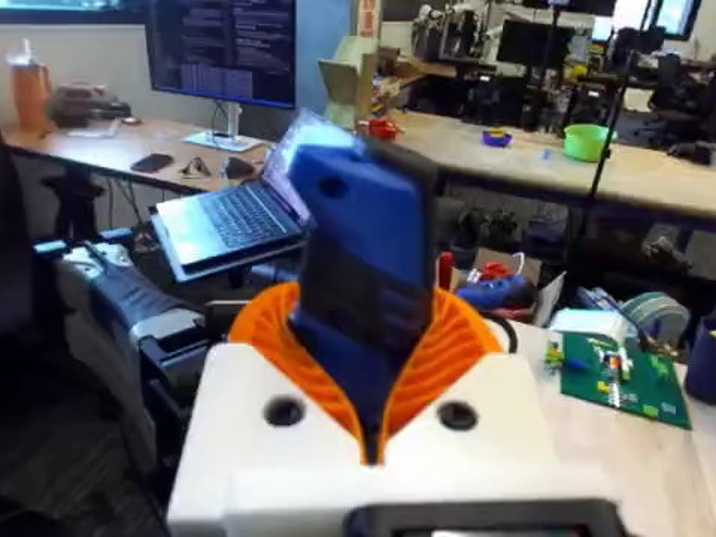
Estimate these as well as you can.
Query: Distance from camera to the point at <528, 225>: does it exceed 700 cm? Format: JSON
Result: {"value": false}
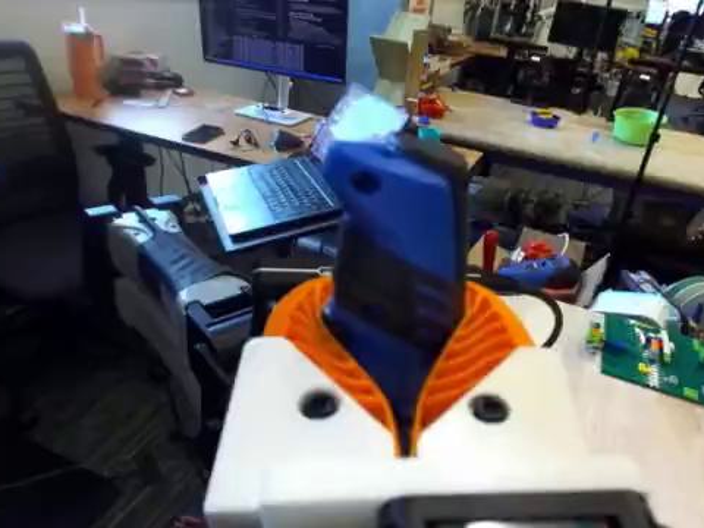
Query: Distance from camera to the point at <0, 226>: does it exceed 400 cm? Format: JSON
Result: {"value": false}
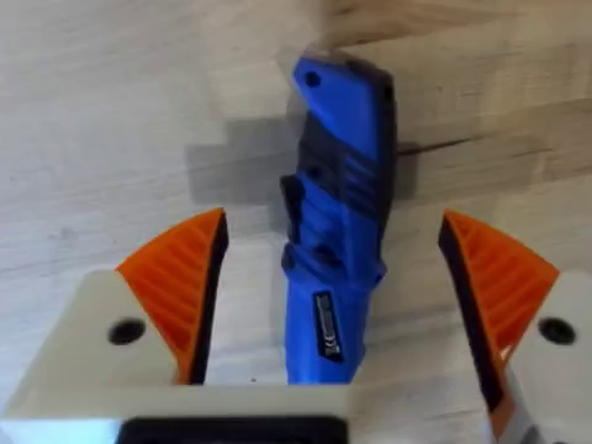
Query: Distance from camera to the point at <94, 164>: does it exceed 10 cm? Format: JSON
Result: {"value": true}
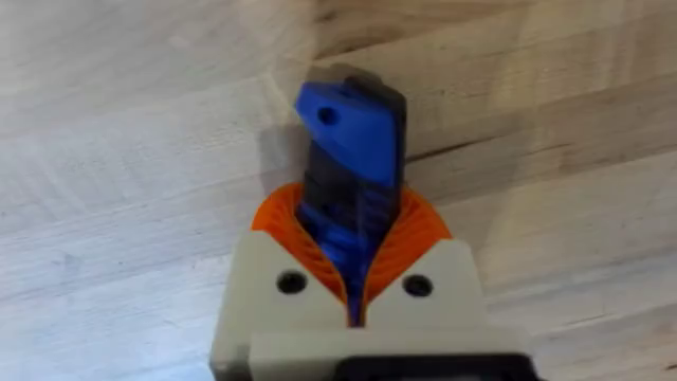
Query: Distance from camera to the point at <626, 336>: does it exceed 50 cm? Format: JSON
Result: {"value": false}
